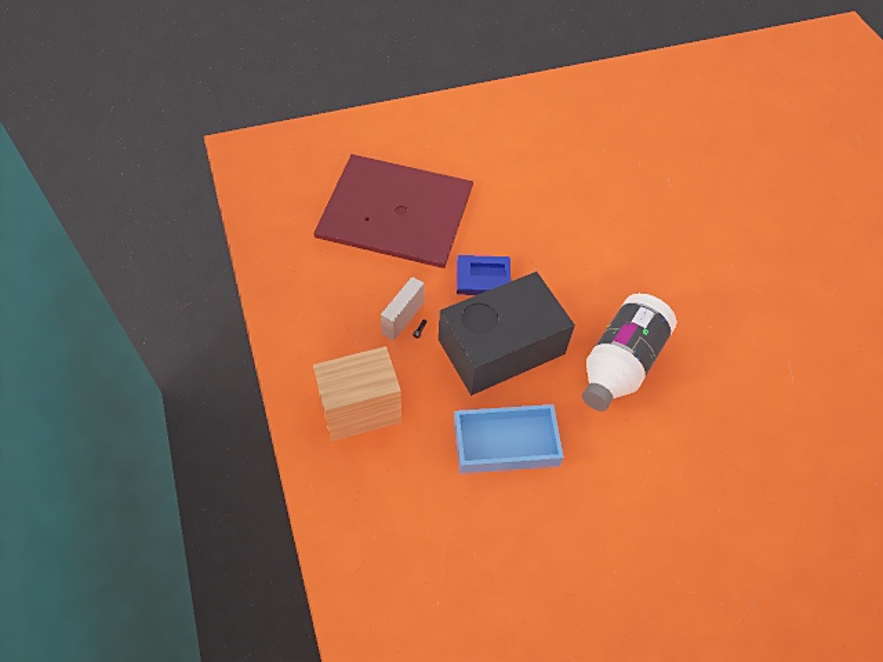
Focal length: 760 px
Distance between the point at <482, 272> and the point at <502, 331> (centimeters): 13.5 centimeters
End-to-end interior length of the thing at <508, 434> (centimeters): 9.6 centimeters
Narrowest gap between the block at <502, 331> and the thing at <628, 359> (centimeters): 2.6 centimeters
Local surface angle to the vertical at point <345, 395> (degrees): 90 deg
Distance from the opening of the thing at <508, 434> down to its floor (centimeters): 1.8 centimeters
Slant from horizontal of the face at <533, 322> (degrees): 0 deg
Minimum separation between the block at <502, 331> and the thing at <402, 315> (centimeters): 4.0 centimeters
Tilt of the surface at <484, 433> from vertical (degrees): 90 deg
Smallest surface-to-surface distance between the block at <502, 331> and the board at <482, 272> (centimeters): 1.7 centimeters
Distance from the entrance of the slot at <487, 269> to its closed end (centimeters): 0.8 centimeters
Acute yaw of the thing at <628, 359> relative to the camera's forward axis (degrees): 31 deg
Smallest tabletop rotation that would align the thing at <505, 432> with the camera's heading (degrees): 82 deg
